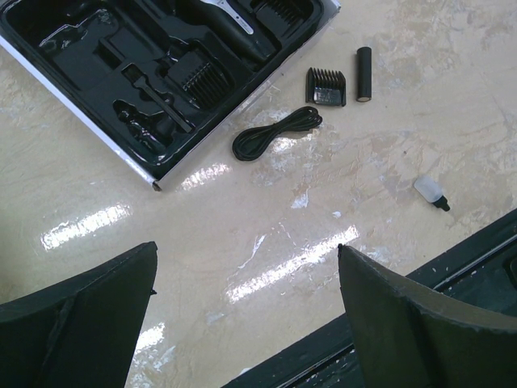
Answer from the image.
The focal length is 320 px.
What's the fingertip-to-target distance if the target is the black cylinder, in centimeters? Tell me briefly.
Looks like 34.6 cm.

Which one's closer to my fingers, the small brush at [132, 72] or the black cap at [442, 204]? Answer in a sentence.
Pretty sure it's the small brush.

